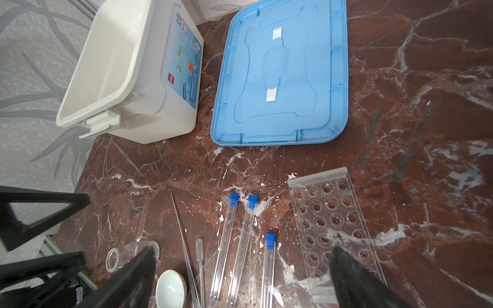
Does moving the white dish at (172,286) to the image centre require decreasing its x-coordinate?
no
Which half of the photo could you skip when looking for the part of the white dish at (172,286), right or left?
right
